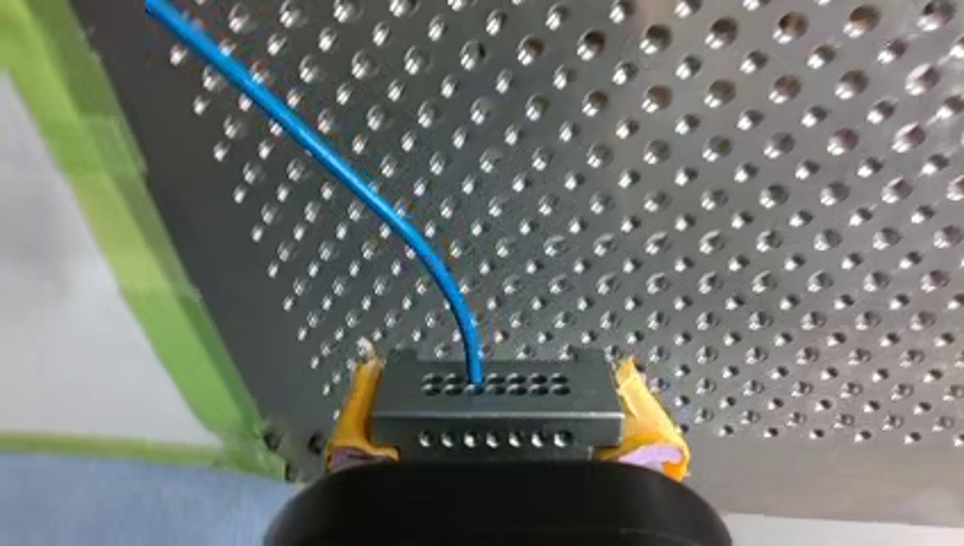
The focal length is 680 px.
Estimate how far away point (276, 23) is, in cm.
24.1
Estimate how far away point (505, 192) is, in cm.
26.7
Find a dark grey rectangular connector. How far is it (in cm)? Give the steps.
Pixel: (544, 410)
Edge pixels: (376, 404), (619, 404)
Size in pixels = 619 - 376 = 243 px
Actual size ≈ 4.4 cm
Distance from the camera = focal length · actual size / size in pixels = 680 · 4.4 / 243 = 12.3 cm
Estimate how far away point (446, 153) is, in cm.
26.1
